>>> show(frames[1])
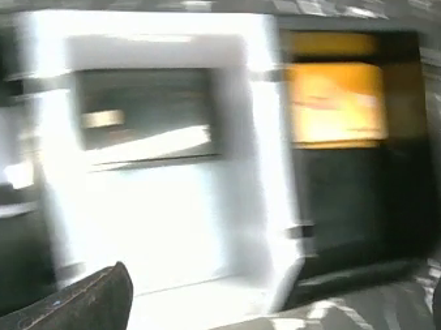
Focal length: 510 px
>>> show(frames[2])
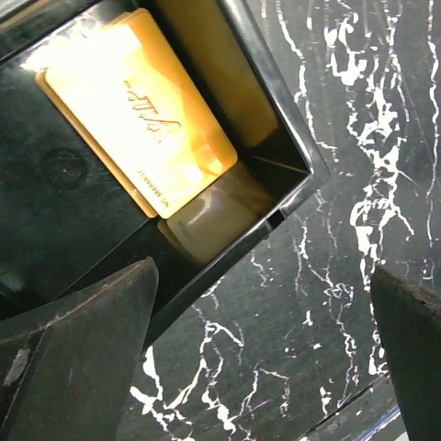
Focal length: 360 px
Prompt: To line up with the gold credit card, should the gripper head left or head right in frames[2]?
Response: left

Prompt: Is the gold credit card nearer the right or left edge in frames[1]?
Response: right

